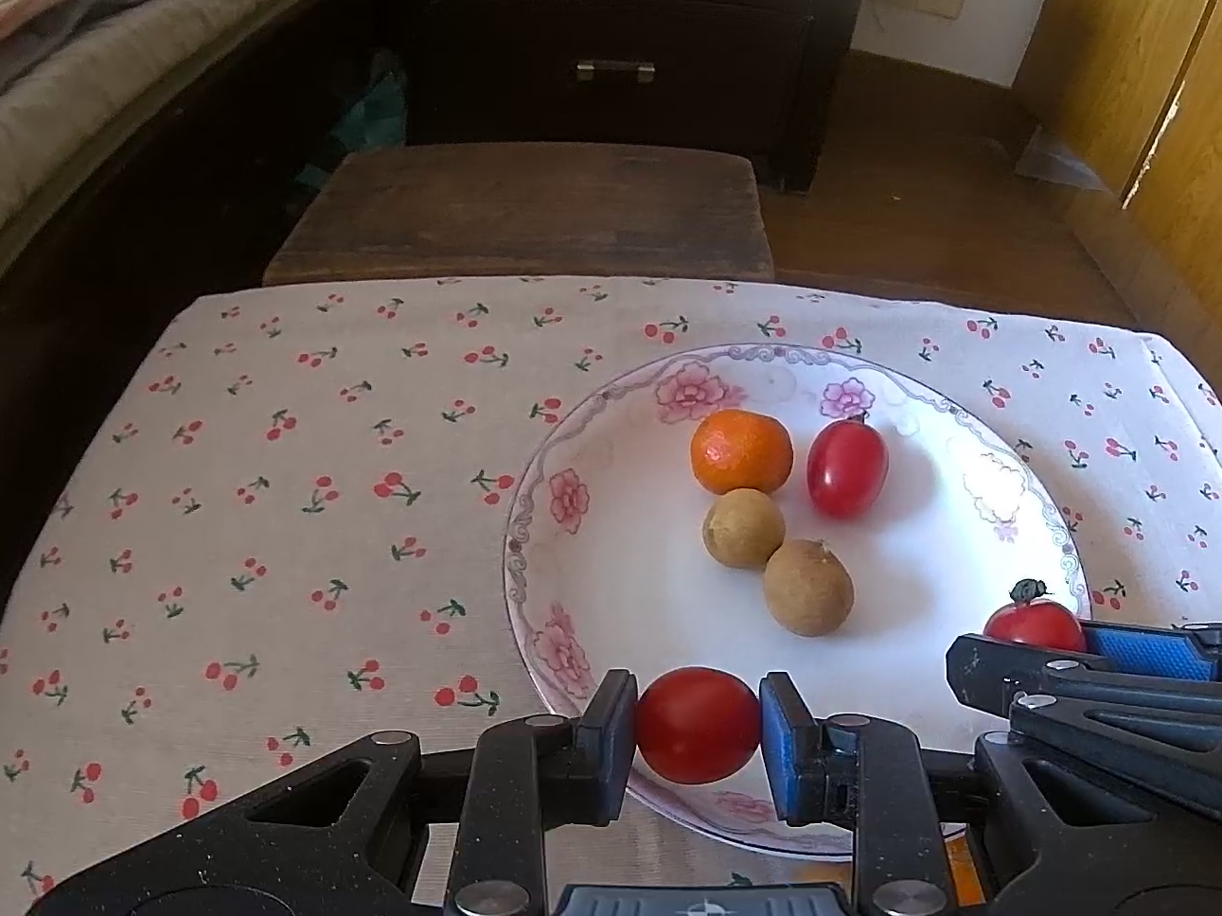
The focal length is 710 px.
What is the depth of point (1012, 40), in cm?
97.7
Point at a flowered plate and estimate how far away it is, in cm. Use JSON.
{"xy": [614, 580], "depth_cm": 22.0}
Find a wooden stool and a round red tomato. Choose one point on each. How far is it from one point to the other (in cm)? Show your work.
Wooden stool: at (468, 208), depth: about 35.3 cm
Round red tomato: at (699, 716), depth: about 13.6 cm
Difference across the image: about 25.3 cm
Depth difference = 35.3 - 13.6 = 21.7 cm
Straight-line distance = sqrt(difference across the image^2 + depth difference^2) = sqrt(25.3^2 + 21.7^2) = 33.3 cm
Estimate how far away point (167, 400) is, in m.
0.248
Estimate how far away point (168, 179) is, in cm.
30.6
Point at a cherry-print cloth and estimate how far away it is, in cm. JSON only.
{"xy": [262, 575], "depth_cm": 20.9}
